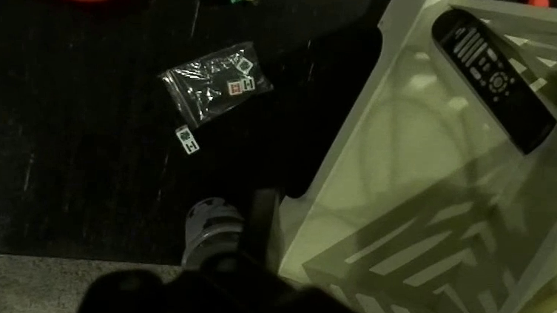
Question: Before I do anything, I need to know how wide the black remote is. [inches]
Answer: 2.2 in

Question: the depth at the black remote (inches)?
Answer: 25.6 in

